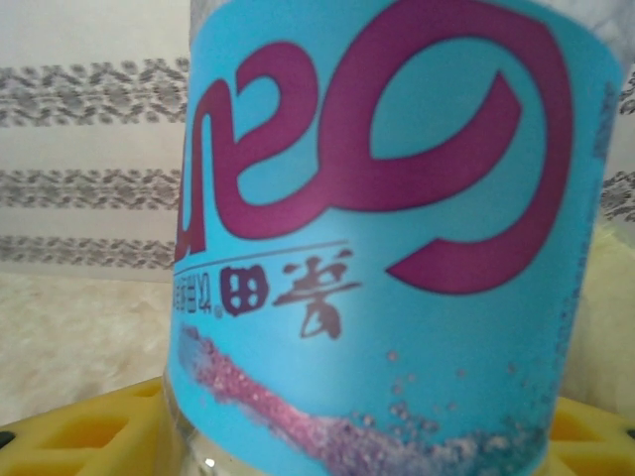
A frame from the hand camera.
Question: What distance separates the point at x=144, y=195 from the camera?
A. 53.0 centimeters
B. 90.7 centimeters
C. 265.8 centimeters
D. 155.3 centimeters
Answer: A.

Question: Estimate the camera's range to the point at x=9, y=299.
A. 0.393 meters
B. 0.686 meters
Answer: B.

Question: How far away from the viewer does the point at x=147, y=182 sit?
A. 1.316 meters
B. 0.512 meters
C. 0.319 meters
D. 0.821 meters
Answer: B.

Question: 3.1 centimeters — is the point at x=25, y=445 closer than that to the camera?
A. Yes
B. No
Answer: B.

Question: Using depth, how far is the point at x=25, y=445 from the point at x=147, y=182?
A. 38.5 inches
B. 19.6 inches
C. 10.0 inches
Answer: B.

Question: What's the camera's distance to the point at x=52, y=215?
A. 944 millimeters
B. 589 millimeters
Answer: B.

